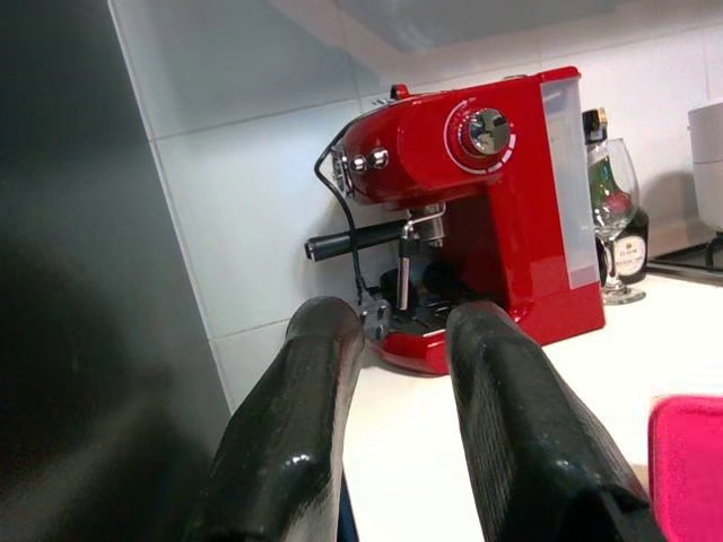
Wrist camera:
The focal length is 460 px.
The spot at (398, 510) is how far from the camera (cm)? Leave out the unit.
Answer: 29.3
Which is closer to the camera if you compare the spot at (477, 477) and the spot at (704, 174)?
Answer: spot at (477, 477)
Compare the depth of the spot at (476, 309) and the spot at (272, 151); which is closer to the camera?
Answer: spot at (476, 309)
